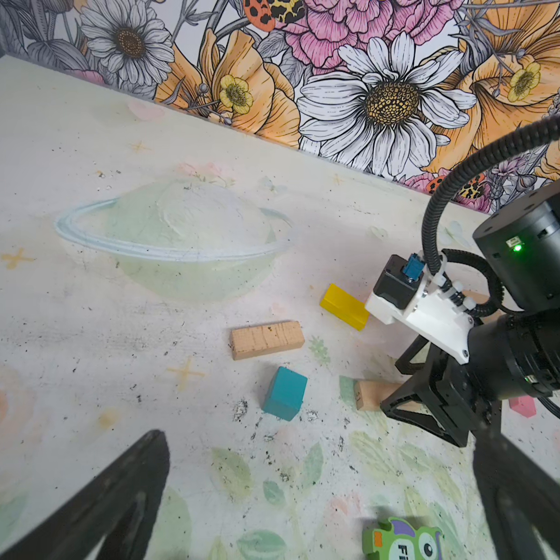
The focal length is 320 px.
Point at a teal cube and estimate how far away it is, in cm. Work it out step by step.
Position in the image: (283, 403)
Edges: (270, 387), (302, 400)
Apparent span = √((302 - 270)² + (400 - 387)²) = 35 px
Real span ≈ 3.1 cm
Depth = focal length × real span / apparent span = 320 × 3.1 / 35 = 28.3 cm
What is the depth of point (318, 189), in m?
0.555
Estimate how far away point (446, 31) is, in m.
0.527
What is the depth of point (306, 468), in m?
0.280
